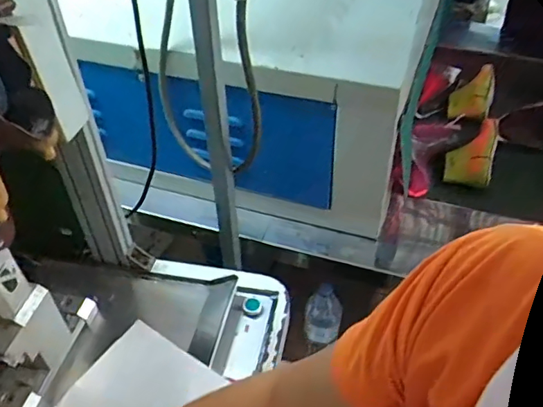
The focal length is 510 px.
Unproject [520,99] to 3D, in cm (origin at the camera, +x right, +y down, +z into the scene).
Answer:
(71.6, -30.0, 146.9)

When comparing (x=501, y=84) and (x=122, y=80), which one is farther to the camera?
(x=501, y=84)

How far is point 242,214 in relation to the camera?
3.612ft

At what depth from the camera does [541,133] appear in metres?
1.25

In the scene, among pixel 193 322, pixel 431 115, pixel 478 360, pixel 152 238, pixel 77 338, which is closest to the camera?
pixel 478 360

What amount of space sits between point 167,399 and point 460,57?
1.20 m

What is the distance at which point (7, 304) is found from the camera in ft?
1.92

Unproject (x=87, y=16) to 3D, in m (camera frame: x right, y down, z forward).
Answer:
(-0.361, -0.368, 1.004)

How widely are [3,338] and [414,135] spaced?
94.4cm

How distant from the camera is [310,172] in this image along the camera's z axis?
1.01 meters

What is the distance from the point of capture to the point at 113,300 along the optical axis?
795 mm

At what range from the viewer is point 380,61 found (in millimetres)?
1186

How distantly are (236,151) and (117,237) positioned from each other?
304 millimetres

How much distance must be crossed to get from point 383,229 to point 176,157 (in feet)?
1.48

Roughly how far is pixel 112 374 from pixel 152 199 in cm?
54.4

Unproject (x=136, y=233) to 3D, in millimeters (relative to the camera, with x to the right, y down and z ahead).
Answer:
(-299, 67, 1136)

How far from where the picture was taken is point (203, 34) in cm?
74.3

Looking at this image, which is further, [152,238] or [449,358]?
[152,238]

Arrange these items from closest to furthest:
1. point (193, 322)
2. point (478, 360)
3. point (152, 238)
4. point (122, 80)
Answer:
point (478, 360), point (193, 322), point (122, 80), point (152, 238)

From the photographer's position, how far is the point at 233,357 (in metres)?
0.73

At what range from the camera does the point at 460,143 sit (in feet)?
4.02

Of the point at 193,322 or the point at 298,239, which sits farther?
the point at 298,239

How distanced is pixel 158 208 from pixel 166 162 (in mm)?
126
